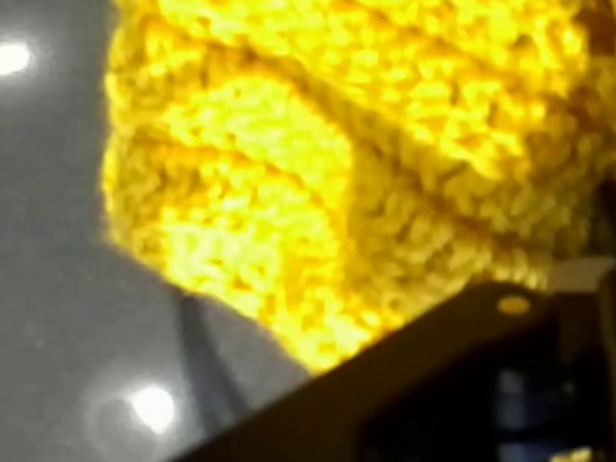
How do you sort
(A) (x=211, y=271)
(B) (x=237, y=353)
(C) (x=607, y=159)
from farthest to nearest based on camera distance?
(B) (x=237, y=353) → (A) (x=211, y=271) → (C) (x=607, y=159)

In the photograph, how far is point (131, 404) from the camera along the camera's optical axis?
10.00 inches

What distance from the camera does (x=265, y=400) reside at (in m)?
0.24

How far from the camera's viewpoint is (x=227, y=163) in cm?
18.2

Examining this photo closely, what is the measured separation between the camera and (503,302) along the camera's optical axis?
0.382 feet

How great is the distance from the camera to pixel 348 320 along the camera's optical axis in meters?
0.17

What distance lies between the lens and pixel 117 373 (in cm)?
25.3

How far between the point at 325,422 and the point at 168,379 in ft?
0.50

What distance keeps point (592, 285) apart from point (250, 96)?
0.08m

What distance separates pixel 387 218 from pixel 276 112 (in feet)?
0.10

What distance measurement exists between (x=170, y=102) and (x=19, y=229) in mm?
85

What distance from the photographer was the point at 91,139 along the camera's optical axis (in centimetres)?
23.3

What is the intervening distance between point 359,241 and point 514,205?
1.19 inches

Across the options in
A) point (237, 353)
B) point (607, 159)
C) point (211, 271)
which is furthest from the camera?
point (237, 353)

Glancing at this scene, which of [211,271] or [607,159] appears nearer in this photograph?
[607,159]

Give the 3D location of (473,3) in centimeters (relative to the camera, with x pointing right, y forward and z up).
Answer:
(2.8, 15.3, 3.9)

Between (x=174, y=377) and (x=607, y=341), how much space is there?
15.7 cm

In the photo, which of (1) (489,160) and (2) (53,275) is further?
(2) (53,275)

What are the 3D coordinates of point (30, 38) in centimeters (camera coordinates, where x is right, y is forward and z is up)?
(-6.4, 23.1, 4.6)

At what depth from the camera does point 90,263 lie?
0.24 metres

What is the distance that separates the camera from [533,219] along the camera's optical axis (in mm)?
156

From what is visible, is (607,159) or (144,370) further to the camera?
(144,370)

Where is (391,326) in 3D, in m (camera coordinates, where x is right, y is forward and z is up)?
(0.015, 0.171, -0.017)
